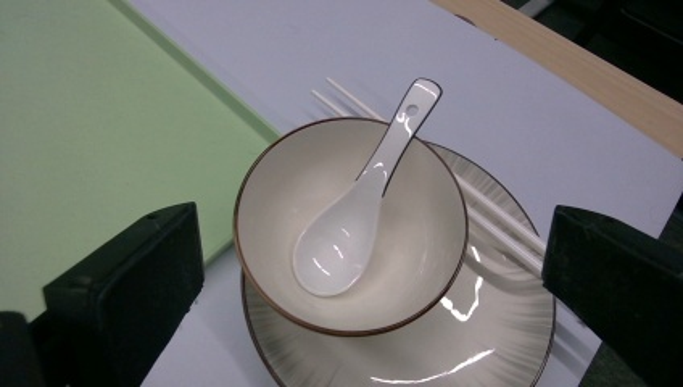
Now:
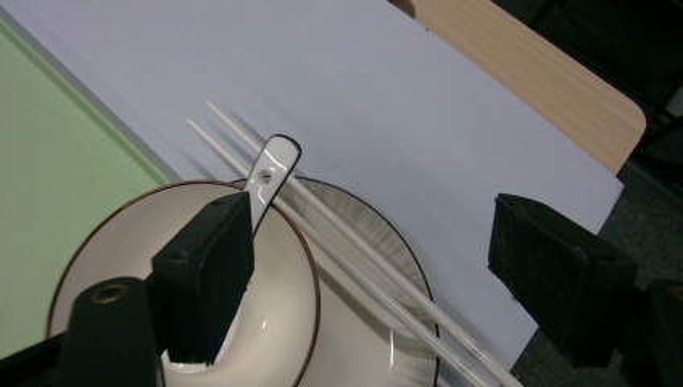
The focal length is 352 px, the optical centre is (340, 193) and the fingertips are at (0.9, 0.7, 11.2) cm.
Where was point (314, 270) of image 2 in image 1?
[462, 194]
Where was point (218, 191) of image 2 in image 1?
[364, 126]
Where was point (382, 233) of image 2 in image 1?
[487, 185]
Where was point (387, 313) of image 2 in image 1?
[489, 260]
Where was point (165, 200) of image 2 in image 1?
[319, 133]
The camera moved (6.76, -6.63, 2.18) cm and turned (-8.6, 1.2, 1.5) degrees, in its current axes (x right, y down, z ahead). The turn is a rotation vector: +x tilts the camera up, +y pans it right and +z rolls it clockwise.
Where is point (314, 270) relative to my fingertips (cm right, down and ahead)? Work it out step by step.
Match in image 1: (462, 194)
Lens distortion: small
Corrected for the turn = (462, 194) rotated by (8.6, -1.2, -1.5) degrees = (454, 138)
Parallax in x = 454 - 314 = 140 px
Pixels from centre = 454 - 340 = 114 px
Depth = (focal length * move right - pixels from centre * move ahead) / parallax = (352 * 6.76 - 114 * 2.18) / 140 = (2379.52 - 248.52) / 140 = 2131 / 140 = 15.2 cm
Right of the camera = (x - centre x) * depth / focal length = (314 - 340) * 15.2 / 352 = -1.1 cm
Down from the camera = (y - centre y) * depth / focal length = (270 - 193) * 15.2 / 352 = 3.3 cm
Offset = (right, down, depth) - fingertips = (-1.1, 3.3, 15.2) - (0.9, 0.7, 11.2) = (-2.0, 2.6, 4.0) cm
Would closing now pinch that exact spot? no
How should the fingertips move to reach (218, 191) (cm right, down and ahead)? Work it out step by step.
Match in image 1: (364, 126)
Lens distortion: small
Corrected for the turn = (364, 126) rotated by (8.6, -1.2, -1.5) degrees = (355, 69)
Parallax in x = 355 - 218 = 137 px
Pixels from centre = 355 - 340 = 15 px
Depth = (focal length * move right - pixels from centre * move ahead) / parallax = (352 * 6.76 - 15 * 2.18) / 137 = (2379.52 - 32.7) / 137 = 2346.82 / 137 = 17.1 cm
Right of the camera = (x - centre x) * depth / focal length = (218 - 340) * 17.1 / 352 = -5.9 cm
Down from the camera = (y - centre y) * depth / focal length = (191 - 193) * 17.1 / 352 = -0.1 cm
Offset = (right, down, depth) - fingertips = (-5.9, -0.1, 17.1) - (0.9, 0.7, 11.2) = (-6.8, -0.8, 5.9) cm
Would closing now pinch that exact spot? no
